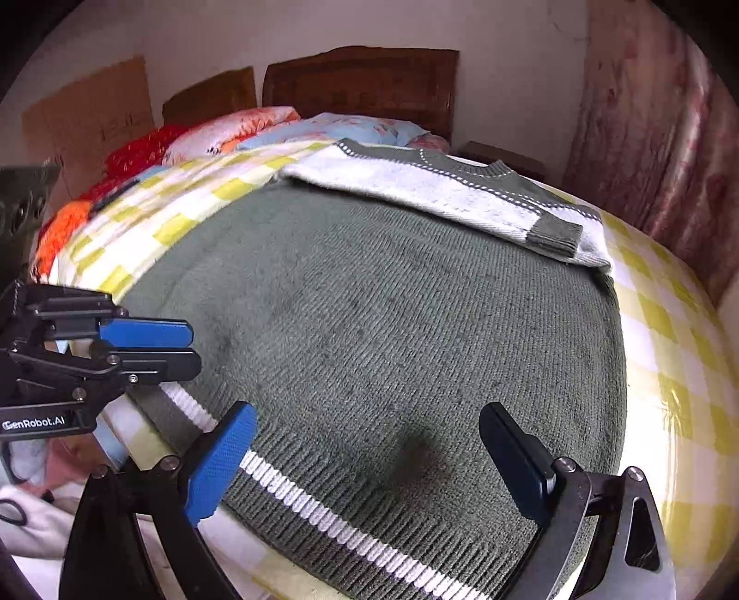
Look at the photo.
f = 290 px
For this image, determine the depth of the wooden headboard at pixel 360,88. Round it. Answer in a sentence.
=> The estimated depth of the wooden headboard at pixel 360,88 from the camera is 1.36 m.
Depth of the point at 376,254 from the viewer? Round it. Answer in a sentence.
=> The z-distance from the camera to the point at 376,254 is 0.22 m.
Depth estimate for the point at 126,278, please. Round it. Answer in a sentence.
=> Along the camera's viewing axis, the point at 126,278 is 0.23 m out.
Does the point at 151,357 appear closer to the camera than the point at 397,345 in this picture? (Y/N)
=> Y
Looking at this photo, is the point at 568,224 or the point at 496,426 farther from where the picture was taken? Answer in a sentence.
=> Given the point at 568,224 and the point at 496,426, the farther one from the lens is the point at 568,224.
